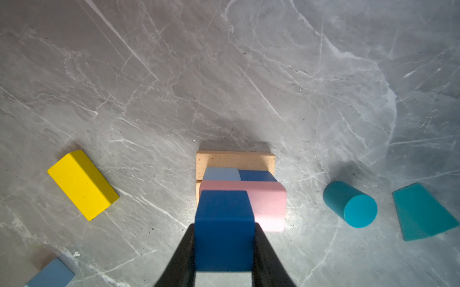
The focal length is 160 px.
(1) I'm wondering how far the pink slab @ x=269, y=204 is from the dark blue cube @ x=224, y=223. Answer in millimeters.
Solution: 44
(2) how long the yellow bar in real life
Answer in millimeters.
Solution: 60
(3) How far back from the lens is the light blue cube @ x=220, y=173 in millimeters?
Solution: 135
